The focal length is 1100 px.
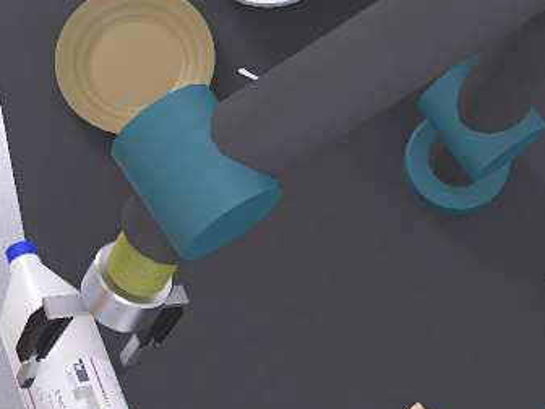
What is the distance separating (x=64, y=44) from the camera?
51.48 inches

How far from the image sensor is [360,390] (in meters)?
1.220

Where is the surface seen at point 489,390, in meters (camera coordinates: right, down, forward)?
(0.240, 0.206, 1.221)

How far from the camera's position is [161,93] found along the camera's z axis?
4.291 ft

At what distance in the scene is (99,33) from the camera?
132.5cm

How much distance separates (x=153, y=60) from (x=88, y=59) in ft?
0.254

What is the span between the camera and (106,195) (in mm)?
1279

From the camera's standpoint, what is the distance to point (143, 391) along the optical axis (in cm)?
121.9

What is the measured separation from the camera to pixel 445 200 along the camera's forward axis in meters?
1.242

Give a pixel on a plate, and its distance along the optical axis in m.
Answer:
[130,52], 1.321 m

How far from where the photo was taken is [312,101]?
773 mm

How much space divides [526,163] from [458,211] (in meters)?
0.106

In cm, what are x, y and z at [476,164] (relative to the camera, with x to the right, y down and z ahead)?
(19.9, -3.8, 109.2)
